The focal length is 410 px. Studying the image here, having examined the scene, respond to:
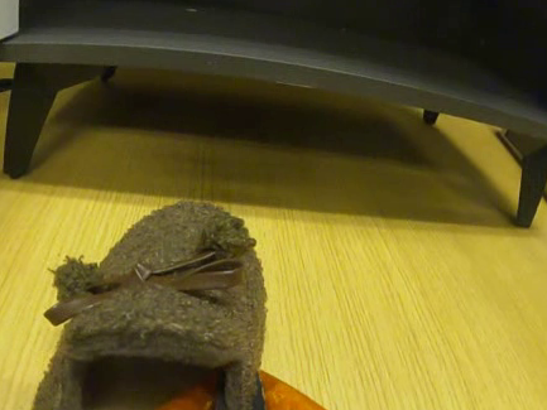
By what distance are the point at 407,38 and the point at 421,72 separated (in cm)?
21.1

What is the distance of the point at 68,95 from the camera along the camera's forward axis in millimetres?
386

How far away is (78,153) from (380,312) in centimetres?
26.5

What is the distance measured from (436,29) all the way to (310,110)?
205mm

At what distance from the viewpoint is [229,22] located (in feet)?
0.95

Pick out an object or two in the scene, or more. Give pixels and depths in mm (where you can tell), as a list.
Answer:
- open grey shoe cabinet (268, 48): 229 mm
- yellow wooden floor (457, 313): 232 mm
- ribbon bow (174, 275)

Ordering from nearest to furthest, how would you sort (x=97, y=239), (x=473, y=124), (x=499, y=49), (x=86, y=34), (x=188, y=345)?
(x=188, y=345), (x=86, y=34), (x=97, y=239), (x=499, y=49), (x=473, y=124)

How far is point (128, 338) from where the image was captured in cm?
11.6

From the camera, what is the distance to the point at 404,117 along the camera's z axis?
50.4 cm

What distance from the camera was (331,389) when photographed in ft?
0.58

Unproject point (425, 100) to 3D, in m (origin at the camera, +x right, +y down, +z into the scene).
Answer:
(0.093, -0.072, 0.228)

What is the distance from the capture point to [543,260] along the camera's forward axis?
0.977 ft

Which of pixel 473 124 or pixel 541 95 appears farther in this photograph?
pixel 473 124

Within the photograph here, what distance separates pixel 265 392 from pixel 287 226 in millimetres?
163

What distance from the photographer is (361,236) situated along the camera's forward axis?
28.1 centimetres

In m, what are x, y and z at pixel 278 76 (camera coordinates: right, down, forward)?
(0.003, -0.080, 0.210)

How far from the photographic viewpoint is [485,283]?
0.26 metres

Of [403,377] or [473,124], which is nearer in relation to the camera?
[403,377]
